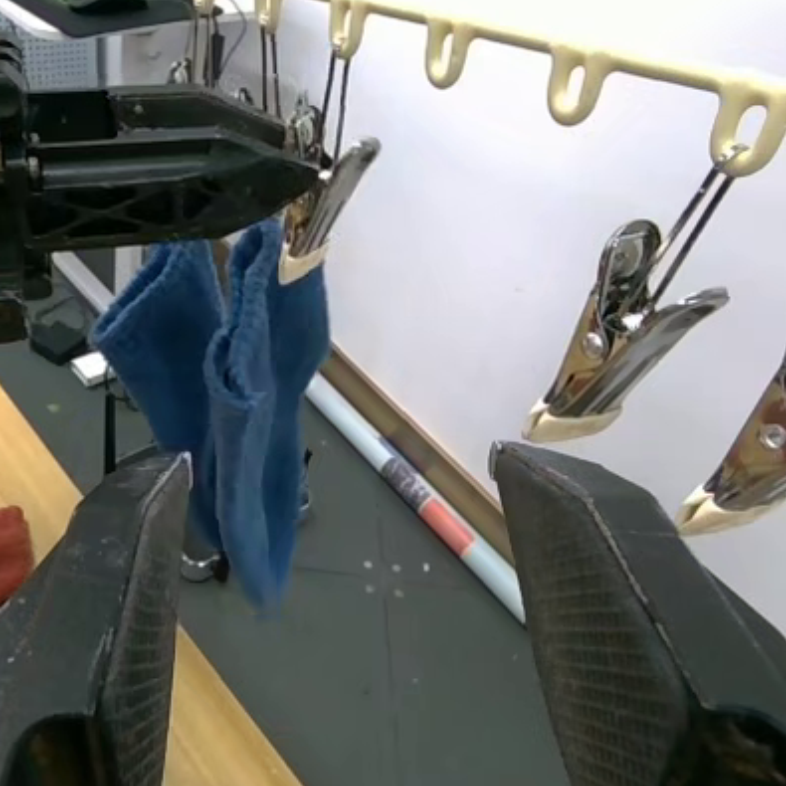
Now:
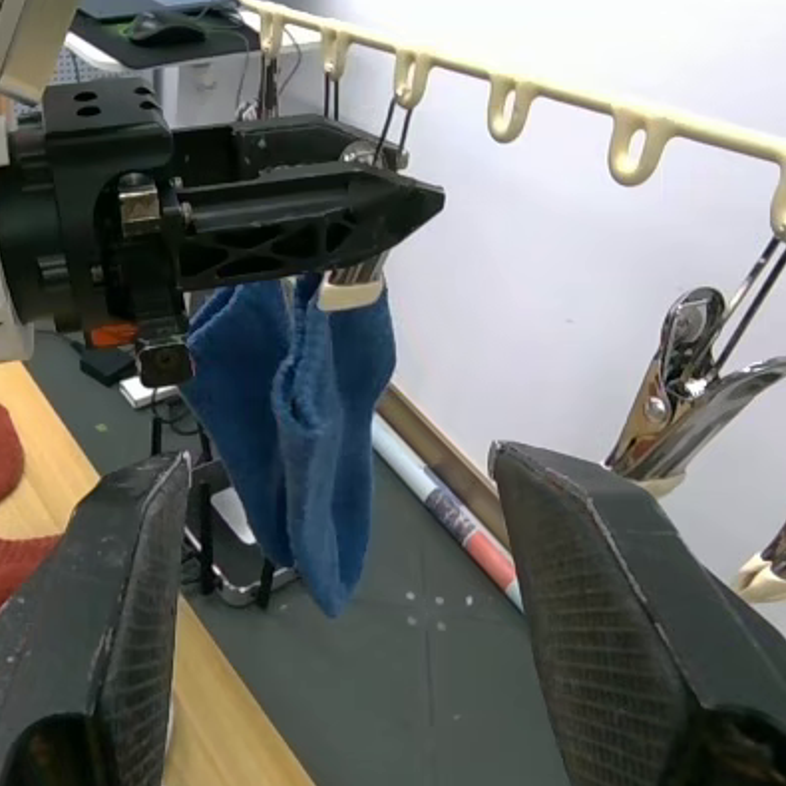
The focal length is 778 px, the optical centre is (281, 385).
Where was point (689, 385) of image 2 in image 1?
[626, 319]
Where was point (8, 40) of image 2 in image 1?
moved
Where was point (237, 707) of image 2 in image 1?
[193, 672]
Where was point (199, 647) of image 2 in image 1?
hidden
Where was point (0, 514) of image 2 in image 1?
out of view
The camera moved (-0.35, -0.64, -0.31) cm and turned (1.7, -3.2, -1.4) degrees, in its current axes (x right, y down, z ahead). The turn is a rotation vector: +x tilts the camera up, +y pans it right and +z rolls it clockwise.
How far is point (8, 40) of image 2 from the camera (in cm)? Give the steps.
Match in image 1: it moved, so can't triangulate
Depth by eye ~ 16.0 cm
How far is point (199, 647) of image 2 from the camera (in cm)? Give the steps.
Match in image 1: hidden, so can't triangulate
Depth by eye ~ 34.2 cm
